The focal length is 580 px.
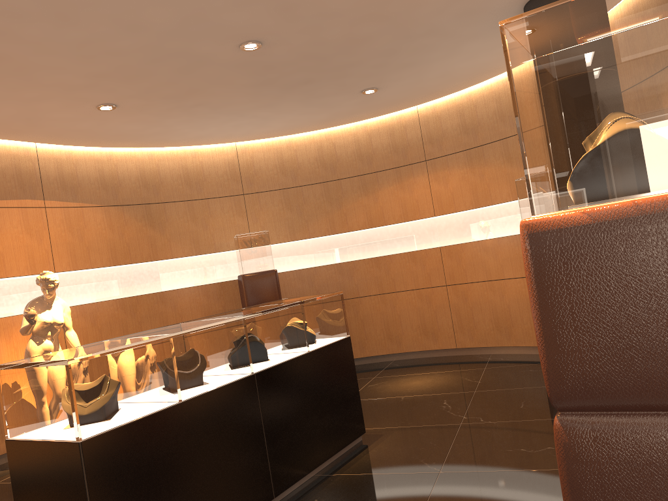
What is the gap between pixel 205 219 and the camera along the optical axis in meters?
7.85

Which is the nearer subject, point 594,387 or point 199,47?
point 594,387

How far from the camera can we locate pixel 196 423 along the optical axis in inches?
126

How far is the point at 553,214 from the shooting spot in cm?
140

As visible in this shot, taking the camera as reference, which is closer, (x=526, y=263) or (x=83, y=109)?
(x=526, y=263)

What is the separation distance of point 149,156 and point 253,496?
5255mm

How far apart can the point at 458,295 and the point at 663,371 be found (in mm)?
6282

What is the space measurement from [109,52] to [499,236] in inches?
188

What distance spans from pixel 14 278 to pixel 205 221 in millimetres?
2475

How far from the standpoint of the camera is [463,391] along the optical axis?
18.8 ft

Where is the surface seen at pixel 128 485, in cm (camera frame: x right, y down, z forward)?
(-98, 112, 278)

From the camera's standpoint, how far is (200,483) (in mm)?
3156

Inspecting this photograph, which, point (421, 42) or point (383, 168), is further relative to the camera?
point (383, 168)

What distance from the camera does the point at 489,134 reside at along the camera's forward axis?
7.02 m

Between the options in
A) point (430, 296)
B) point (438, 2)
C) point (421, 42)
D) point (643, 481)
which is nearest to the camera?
point (643, 481)

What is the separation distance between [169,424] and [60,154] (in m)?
4.87

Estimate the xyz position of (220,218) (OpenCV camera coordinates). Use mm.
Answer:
(-1549, -433, 7916)

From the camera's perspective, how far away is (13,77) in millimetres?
4575

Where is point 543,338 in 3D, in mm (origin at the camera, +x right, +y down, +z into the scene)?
(515, 216, 1424)

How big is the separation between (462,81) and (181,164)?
3.78m

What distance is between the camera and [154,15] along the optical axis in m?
3.92

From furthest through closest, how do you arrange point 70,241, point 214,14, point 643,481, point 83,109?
1. point 70,241
2. point 83,109
3. point 214,14
4. point 643,481

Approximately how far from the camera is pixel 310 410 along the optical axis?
4.11m
